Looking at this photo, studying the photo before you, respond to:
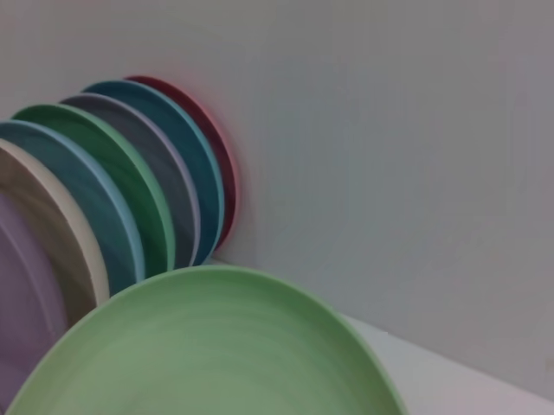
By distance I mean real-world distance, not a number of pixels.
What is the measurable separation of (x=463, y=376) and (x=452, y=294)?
74 mm

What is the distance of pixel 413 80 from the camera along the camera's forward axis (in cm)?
38.0

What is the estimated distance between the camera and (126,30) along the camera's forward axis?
1.551 ft

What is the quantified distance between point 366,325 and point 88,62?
362mm

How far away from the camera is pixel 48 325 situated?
0.304 meters

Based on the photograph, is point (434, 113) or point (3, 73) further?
point (3, 73)

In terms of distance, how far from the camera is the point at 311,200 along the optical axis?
45.8 centimetres

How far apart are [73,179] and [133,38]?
176 mm

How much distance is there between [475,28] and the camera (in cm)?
34.5

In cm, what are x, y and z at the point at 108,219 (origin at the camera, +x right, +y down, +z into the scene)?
(-11.9, 0.7, 35.9)

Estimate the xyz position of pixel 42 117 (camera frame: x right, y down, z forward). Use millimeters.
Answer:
(-182, -70, 401)

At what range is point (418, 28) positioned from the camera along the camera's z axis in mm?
364

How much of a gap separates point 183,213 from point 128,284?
7.9 cm

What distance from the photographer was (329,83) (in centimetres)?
41.0

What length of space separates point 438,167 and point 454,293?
0.108m

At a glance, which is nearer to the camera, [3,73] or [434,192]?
[434,192]

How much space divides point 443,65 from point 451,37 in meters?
0.019

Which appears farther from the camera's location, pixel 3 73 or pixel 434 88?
pixel 3 73

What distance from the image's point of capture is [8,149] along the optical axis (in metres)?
0.328

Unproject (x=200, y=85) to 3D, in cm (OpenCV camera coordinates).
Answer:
(-7.2, -10.9, 46.2)

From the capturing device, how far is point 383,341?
1.556ft
